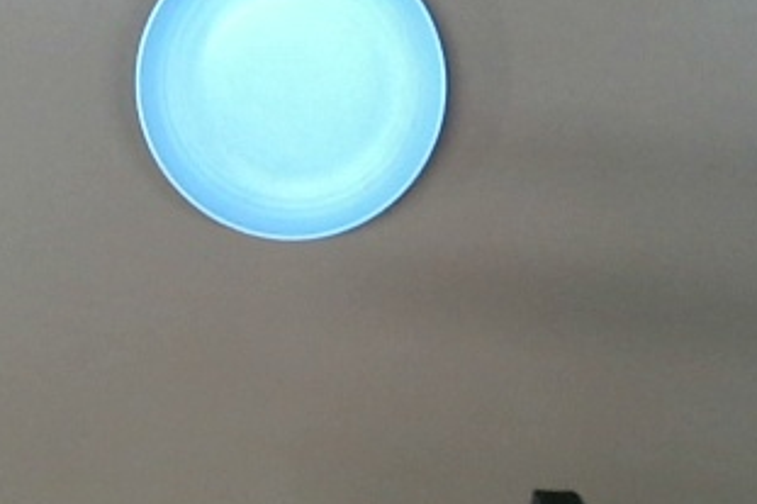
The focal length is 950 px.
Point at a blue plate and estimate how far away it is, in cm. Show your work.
Location: (290, 62)
Edges: (137, 84), (444, 84)
Size in the image = 444 − 137 = 307 px
Real size ≈ 19.7 cm
Distance from the camera = focal length × real size / size in the image = 950 × 19.7 / 307 = 61.0 cm
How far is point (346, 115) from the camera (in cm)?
62.0
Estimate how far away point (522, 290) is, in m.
0.646
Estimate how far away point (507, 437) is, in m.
0.669
